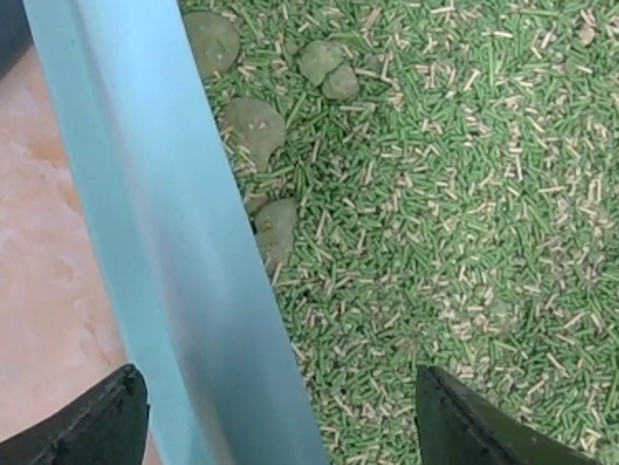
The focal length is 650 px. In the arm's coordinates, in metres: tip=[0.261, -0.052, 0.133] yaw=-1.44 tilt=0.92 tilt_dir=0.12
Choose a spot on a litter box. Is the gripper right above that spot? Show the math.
Litter box: pixel (187, 316)
Going straight down, the gripper lands at: (282, 383)
Gap right in the image ≈ -0.016 m
Gap up in the image ≈ 0.014 m
Image right, in the arm's axes = (cos(yaw), sin(yaw)) = (cos(-1.44), sin(-1.44)) = (0.130, -0.991)
Image up, in the arm's axes = (-sin(yaw), cos(yaw)) = (0.991, 0.130)
Move = gap right × image right + gap up × image up = -0.016 × (0.130, -0.991) + 0.014 × (0.991, 0.130) = (0.012, 0.018) m
New position = tip + move = (0.261, -0.052) + (0.012, 0.018) = (0.273, -0.034) m
Distance to move = √(0.012² + 0.018²) = 0.022 m
Lined up (within 0.02 m)? 0.022 ≥ 0.02, so no
